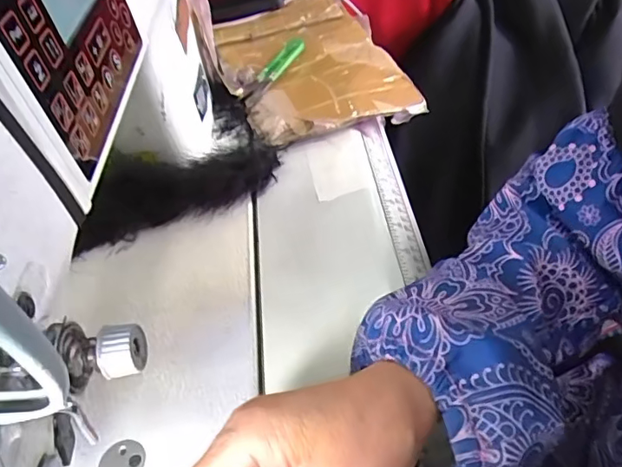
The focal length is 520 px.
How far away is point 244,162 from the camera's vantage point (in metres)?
0.410

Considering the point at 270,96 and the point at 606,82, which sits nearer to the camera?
the point at 270,96

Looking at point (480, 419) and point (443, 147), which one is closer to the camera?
point (480, 419)

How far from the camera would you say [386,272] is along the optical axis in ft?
1.126

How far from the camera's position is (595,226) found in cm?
28.3

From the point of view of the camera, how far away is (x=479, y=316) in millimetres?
246

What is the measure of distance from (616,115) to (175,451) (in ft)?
0.984

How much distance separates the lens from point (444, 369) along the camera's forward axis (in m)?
0.219

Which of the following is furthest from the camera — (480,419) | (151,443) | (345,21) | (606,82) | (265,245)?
(606,82)

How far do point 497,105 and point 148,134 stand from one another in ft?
1.565

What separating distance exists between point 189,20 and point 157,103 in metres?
0.110

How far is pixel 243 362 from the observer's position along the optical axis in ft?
1.010

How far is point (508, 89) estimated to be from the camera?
67.7cm

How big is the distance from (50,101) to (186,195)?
0.196m

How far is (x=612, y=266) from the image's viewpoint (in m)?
0.286

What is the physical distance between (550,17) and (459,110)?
199 millimetres

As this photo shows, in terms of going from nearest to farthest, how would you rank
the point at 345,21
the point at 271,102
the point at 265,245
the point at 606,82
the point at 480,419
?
1. the point at 480,419
2. the point at 265,245
3. the point at 271,102
4. the point at 345,21
5. the point at 606,82

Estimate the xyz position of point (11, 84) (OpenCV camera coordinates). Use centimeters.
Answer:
(-9.6, -4.8, 17.1)

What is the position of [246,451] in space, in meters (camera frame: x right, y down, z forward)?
(-0.024, 0.081, 0.195)

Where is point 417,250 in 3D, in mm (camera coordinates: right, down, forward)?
(75, 12, 366)

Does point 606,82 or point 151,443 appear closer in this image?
point 151,443

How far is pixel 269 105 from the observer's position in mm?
466

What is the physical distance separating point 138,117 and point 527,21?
57.4cm
